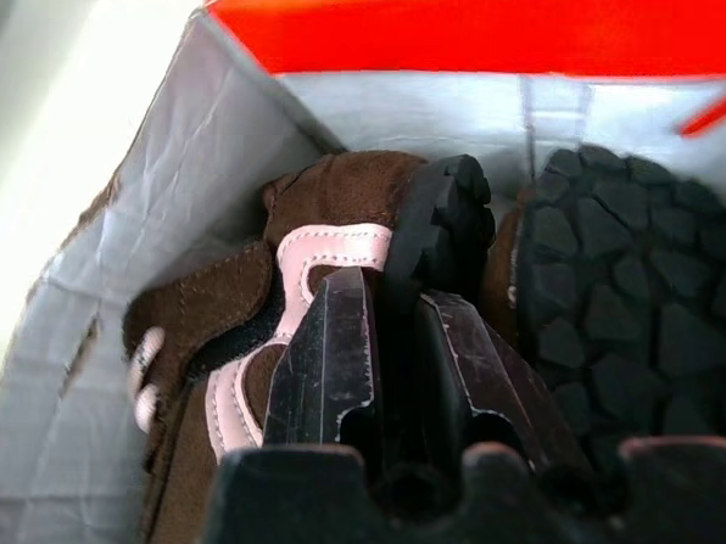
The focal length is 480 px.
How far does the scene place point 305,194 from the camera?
137 mm

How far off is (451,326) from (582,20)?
6.8 cm

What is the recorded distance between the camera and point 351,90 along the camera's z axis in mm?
138

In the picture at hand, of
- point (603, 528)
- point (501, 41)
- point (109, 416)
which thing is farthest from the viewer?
point (109, 416)

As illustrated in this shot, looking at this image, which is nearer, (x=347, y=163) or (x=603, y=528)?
(x=603, y=528)

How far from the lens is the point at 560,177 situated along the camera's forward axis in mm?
119

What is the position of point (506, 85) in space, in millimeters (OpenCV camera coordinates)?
(35, -46, 119)

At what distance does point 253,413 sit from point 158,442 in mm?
38

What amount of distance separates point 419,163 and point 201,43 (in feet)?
0.218

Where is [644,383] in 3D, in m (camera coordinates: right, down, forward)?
(0.055, 0.022, 0.094)

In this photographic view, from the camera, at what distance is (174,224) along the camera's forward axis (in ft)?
0.475

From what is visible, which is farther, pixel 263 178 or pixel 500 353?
pixel 263 178

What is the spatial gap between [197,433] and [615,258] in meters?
0.111

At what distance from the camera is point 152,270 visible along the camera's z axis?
0.148m

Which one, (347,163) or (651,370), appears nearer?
(651,370)

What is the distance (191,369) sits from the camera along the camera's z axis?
134 mm

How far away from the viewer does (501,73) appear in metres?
0.116

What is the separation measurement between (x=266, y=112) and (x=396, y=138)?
0.134 ft

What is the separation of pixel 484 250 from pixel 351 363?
0.234 feet

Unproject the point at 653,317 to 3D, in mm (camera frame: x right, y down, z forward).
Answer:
(60, 9, 100)

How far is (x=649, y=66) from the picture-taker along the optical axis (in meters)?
0.101

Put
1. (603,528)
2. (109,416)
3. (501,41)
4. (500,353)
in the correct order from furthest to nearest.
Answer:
(109,416) → (501,41) → (500,353) → (603,528)

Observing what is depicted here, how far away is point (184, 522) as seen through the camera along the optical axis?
4.79 inches
